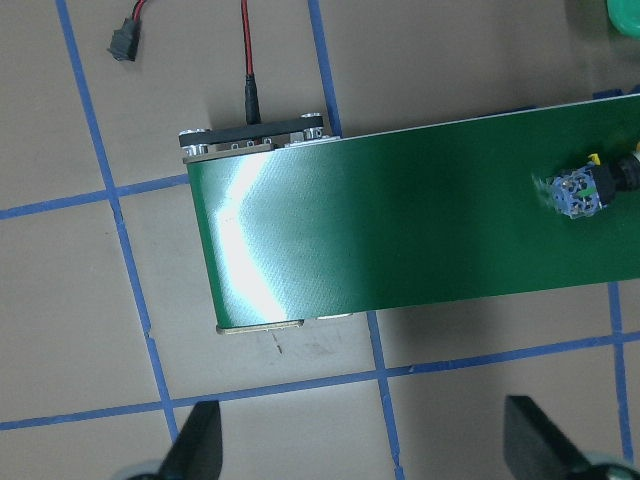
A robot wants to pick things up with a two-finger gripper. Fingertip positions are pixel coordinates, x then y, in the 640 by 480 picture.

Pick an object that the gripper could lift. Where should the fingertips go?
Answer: [[108, 32], [147, 48]]

